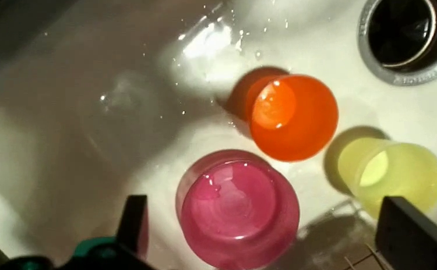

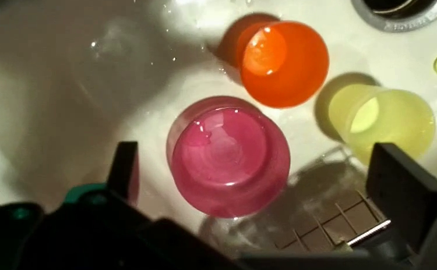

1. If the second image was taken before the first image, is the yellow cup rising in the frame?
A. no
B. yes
A
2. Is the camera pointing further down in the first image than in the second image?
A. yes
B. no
B
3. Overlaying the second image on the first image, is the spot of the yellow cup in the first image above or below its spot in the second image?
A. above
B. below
B
